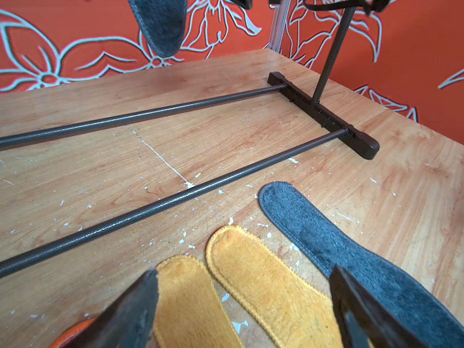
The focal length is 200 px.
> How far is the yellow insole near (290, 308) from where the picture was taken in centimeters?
18.8 cm.
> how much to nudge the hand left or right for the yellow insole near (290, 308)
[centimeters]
5.1 cm to the right.
